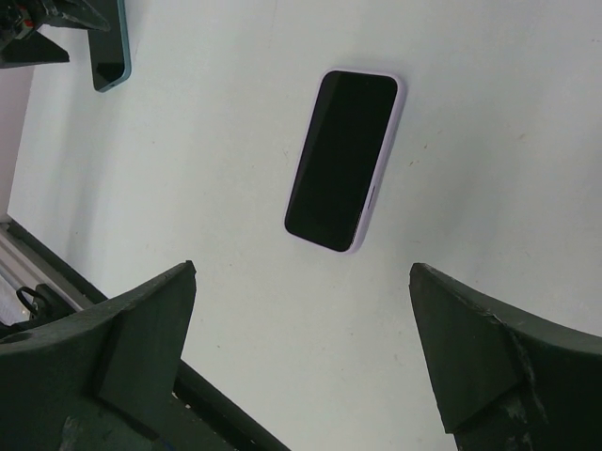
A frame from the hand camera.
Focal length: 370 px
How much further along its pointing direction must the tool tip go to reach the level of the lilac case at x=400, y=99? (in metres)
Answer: Something like 0.175 m.
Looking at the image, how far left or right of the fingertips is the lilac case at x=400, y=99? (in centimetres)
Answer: Best guess: 7.5 cm to the right.
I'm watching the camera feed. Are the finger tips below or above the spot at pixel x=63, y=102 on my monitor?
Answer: In the photo, the finger tips are below the spot at pixel x=63, y=102.
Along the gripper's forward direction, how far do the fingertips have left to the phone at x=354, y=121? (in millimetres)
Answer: Estimated 175 mm.
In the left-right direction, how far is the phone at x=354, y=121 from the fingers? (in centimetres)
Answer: About 4.1 cm to the right.
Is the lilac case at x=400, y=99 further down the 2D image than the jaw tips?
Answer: No.
